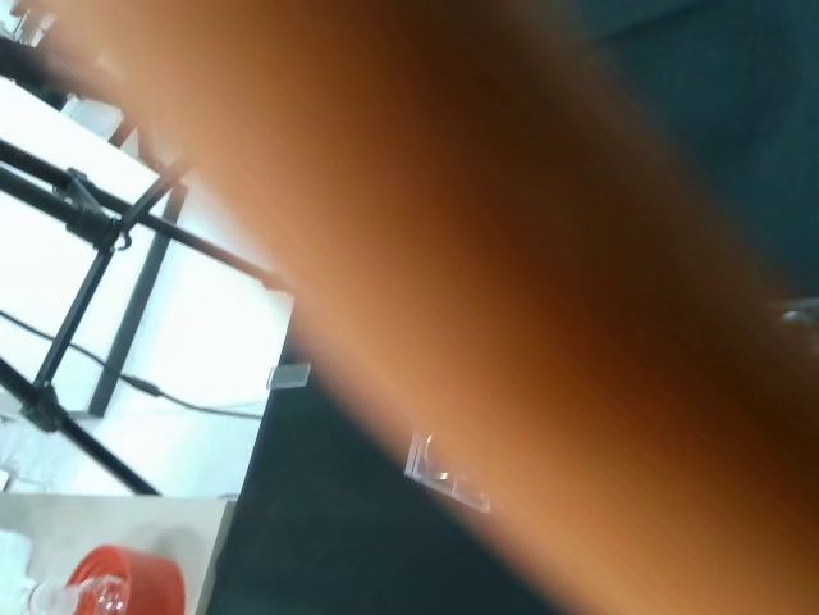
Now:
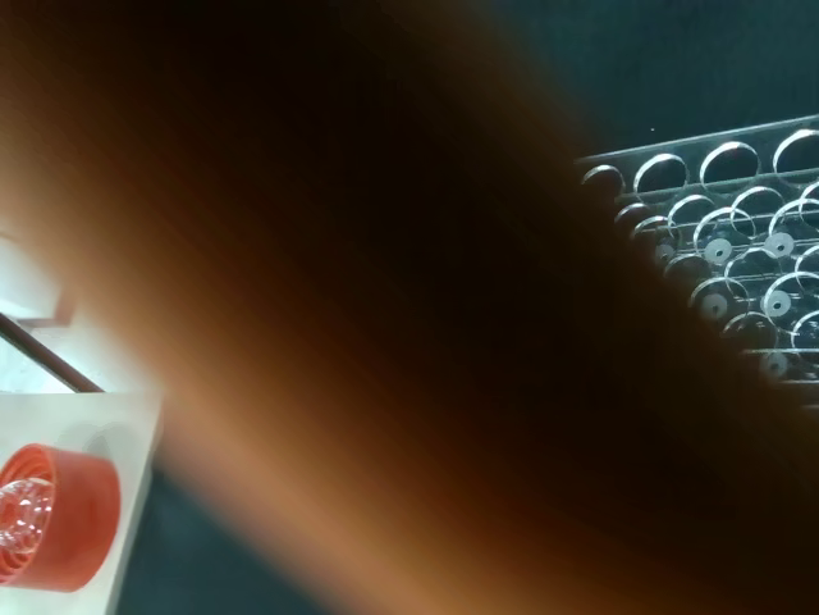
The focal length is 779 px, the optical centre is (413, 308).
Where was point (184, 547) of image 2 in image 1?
out of view
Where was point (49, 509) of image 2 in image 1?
[120, 606]
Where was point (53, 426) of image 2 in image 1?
[118, 526]
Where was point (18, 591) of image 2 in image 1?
out of view
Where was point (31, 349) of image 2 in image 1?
[97, 452]
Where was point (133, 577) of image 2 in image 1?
out of view
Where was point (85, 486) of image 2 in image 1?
[153, 585]
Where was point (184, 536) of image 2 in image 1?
out of view
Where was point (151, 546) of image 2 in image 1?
out of view
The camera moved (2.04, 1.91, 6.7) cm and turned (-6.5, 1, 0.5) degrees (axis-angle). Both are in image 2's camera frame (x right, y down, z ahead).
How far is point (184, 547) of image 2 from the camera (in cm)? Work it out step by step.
Same point in image 1: out of view, so can't triangulate
Estimated depth ≈ 47.1 cm
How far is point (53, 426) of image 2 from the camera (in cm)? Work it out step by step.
Same point in image 1: (118, 526)
Lens distortion: small
Corrected for the turn = (118, 526) rotated by (6.5, -1, -0.5) degrees = (111, 437)
Disparity in x = 111 − 53 = 58 px
Pixels from centre = 111 − 413 = -302 px
Depth = (focal length × move right − pixels from centre × move ahead) / disparity = (779 × 2.04 − (-302) × 6.7) / 58 = (1589.16 − (-2023.4)) / 58 = 3612.56 / 58 = 62.3 cm
